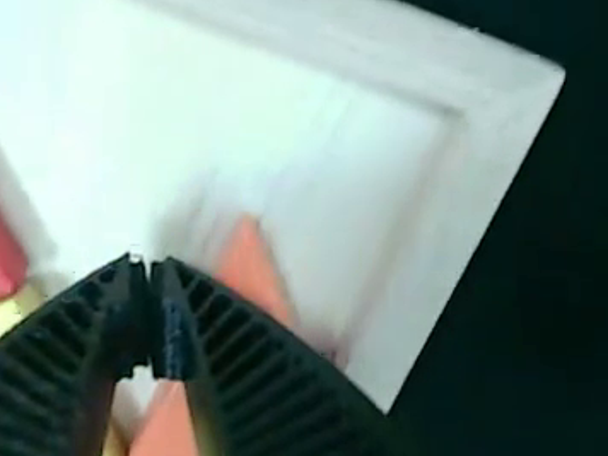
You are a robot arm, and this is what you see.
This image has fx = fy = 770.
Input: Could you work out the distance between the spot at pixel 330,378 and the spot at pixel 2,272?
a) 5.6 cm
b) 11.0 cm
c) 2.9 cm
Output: a) 5.6 cm
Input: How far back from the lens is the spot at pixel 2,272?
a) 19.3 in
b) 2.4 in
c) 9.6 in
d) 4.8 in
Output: d) 4.8 in
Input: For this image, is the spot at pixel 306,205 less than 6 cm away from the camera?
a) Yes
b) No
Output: b) No
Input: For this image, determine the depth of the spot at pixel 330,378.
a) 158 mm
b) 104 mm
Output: b) 104 mm
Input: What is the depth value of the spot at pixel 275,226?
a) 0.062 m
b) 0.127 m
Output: b) 0.127 m
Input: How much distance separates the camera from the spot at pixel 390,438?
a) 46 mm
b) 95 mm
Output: b) 95 mm
